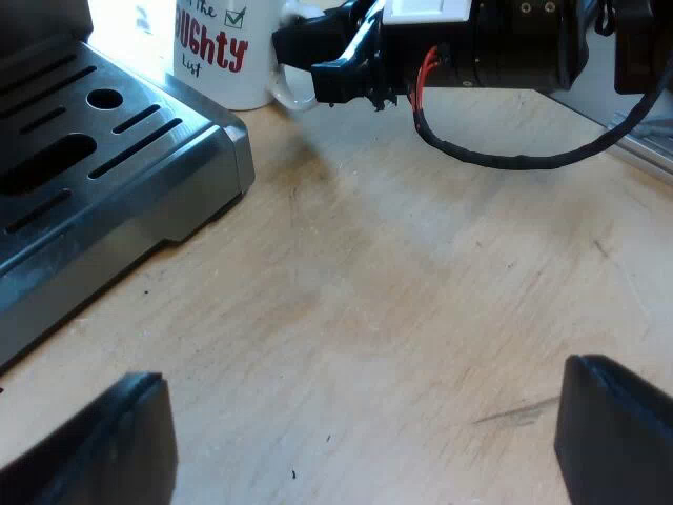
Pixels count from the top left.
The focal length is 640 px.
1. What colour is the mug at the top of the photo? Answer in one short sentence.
The mug is white.
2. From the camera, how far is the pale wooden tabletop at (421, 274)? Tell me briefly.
About 0.405 m from the camera.
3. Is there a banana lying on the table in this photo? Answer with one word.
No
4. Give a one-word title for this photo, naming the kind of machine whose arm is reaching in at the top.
Robot
